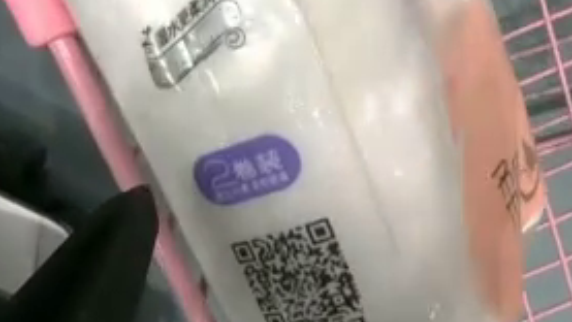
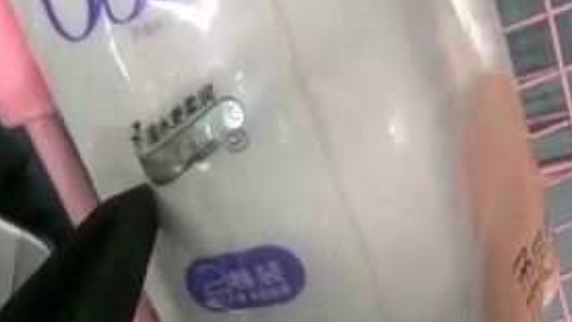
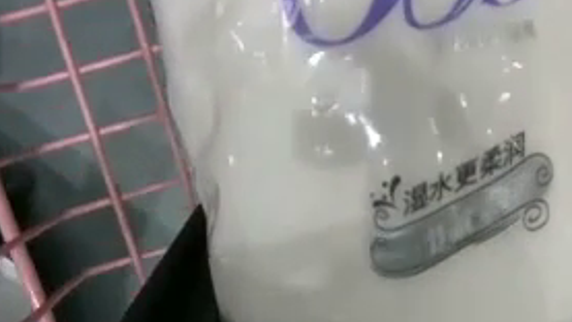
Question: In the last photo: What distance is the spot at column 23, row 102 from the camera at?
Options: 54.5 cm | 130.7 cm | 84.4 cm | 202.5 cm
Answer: 84.4 cm

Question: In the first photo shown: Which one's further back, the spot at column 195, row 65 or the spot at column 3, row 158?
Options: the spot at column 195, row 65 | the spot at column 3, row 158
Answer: the spot at column 3, row 158

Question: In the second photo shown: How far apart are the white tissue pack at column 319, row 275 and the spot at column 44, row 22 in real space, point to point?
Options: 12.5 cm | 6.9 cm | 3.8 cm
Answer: 6.9 cm

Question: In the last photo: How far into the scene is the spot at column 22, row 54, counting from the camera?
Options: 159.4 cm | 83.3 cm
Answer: 83.3 cm

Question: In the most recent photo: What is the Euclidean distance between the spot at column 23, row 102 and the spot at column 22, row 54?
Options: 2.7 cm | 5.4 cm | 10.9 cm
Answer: 5.4 cm

